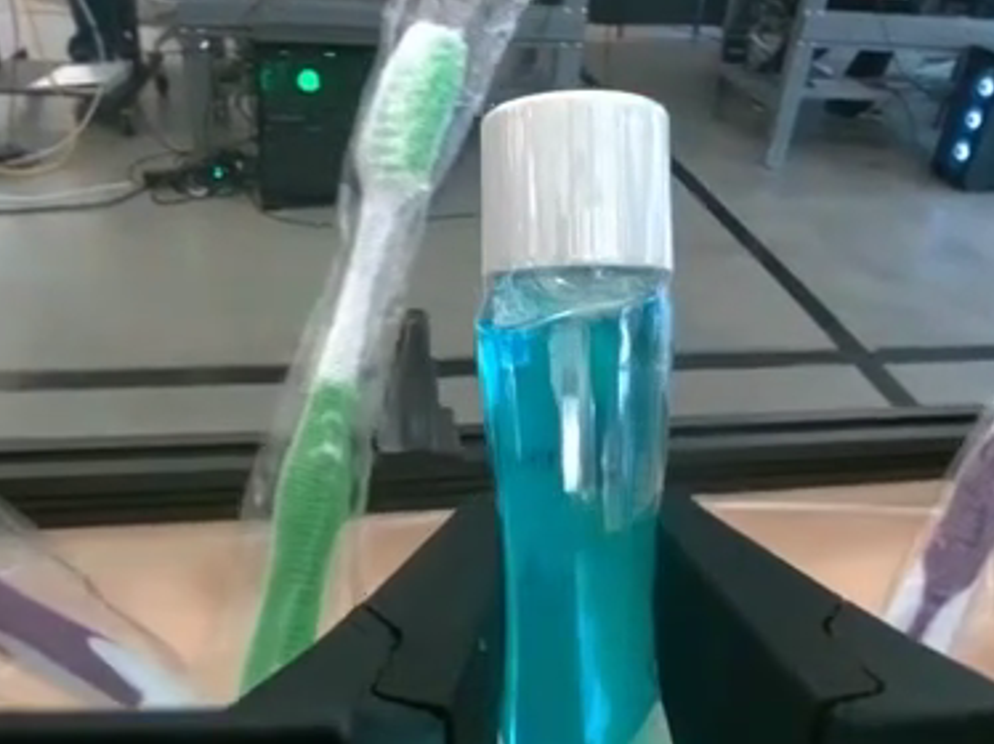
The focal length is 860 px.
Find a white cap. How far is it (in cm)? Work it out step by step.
Pixel: (575, 142)
Edges: (482, 182), (668, 182)
Size in pixels = 668 − 482 = 186 px
Real size ≈ 2.1 cm
Distance from the camera = focal length × real size / size in pixels = 860 × 2.1 / 186 = 9.7 cm
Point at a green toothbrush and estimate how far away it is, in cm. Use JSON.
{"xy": [407, 115], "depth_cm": 14.7}
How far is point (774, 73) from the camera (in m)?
3.803
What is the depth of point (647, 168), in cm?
9.7
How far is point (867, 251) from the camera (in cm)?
280.5
